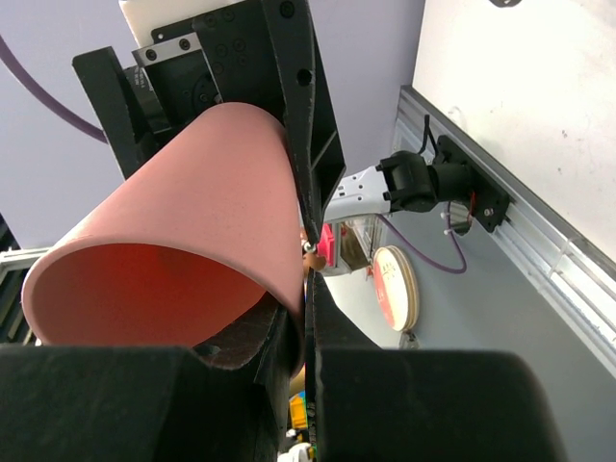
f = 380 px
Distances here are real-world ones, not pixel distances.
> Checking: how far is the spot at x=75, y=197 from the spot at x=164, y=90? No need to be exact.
Around 76 centimeters
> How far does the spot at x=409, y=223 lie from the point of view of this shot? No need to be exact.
Around 86 centimeters
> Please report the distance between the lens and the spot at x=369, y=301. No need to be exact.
Around 150 centimeters
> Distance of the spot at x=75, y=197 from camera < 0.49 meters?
No
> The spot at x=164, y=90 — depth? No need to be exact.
Around 21 centimeters
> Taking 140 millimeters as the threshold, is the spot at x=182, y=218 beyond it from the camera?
No
